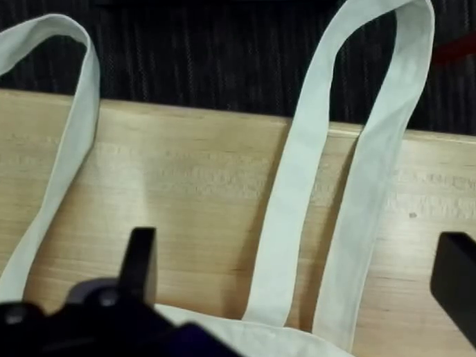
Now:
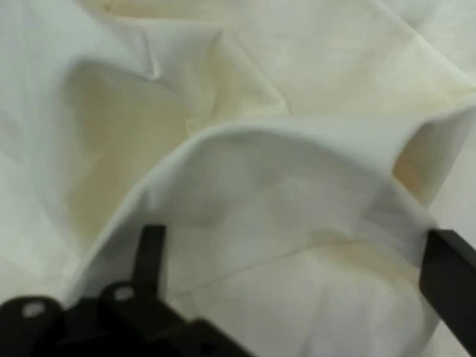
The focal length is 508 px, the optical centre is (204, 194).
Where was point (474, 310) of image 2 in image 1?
on the gripper
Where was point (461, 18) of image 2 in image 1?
out of view
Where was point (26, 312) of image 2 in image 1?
on the gripper
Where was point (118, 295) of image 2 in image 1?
on the gripper
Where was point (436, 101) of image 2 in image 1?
out of view
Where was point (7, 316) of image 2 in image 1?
on the gripper
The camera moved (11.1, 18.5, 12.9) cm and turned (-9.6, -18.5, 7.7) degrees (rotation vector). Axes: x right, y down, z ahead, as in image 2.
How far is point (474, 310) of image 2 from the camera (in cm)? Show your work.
In image 1: it moves with the camera, so can't triangulate
Depth ≈ 13.3 cm
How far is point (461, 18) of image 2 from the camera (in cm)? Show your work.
In image 1: out of view, so can't triangulate
Depth ≈ 18.0 cm
